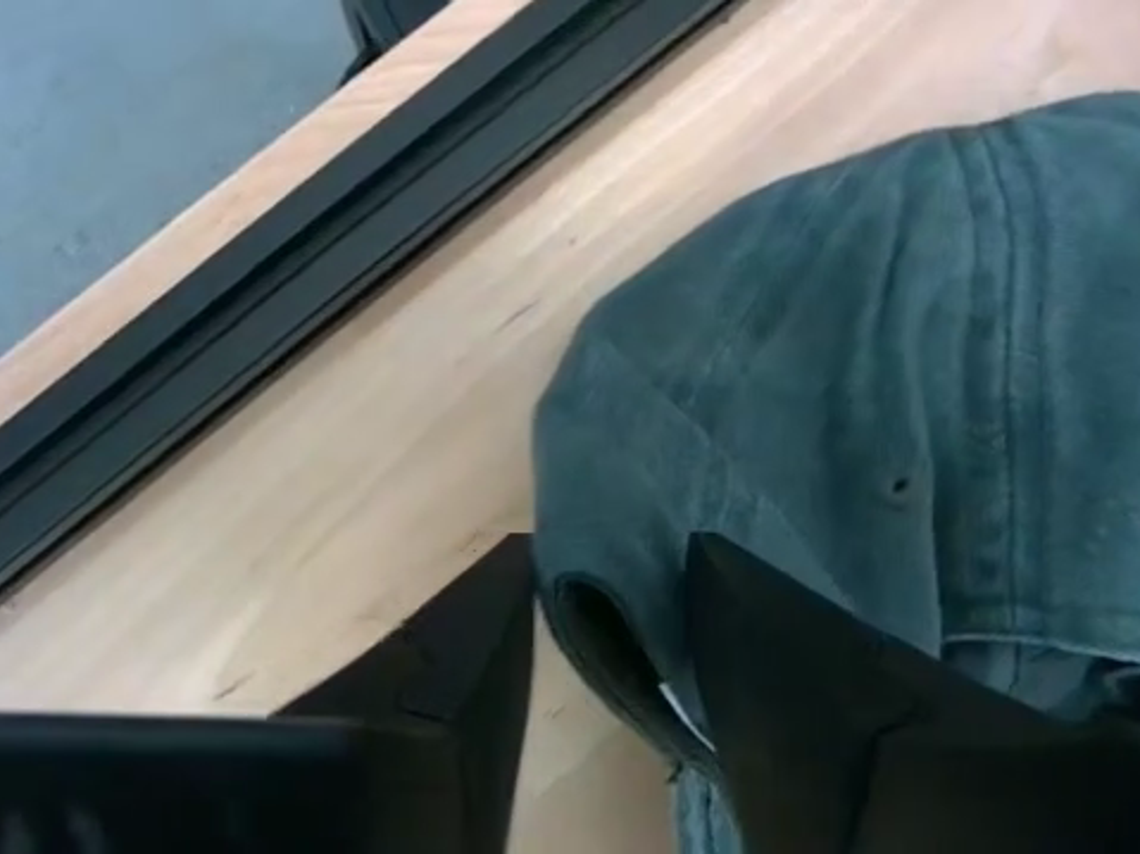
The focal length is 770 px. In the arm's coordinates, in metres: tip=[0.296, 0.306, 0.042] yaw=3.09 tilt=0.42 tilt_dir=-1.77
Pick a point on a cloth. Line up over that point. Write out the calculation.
Cloth: at (924, 384)
Going straight down, the gripper lands at: (592, 569)
Gap right in the image: about 0.063 m
Gap up in the image: about 0.029 m
Image right, in the arm's axes = (cos(yaw), sin(yaw)) = (cos(3.09), sin(3.09)) = (-0.999, 0.052)
Image up, in the arm's axes = (-sin(yaw), cos(yaw)) = (-0.052, -0.999)
Move = gap right * image right + gap up * image up = 0.063 * (-0.999, 0.052) + 0.029 * (-0.052, -0.999) = (-0.064, -0.026) m
New position = tip + move = (0.296, 0.306) + (-0.064, -0.026) = (0.232, 0.280) m
Length of the move = sqrt((-0.064)^2 + (-0.026)^2) = 0.069 m
Lined up already (within 0.02 m)? 0.069 >= 0.02, so no
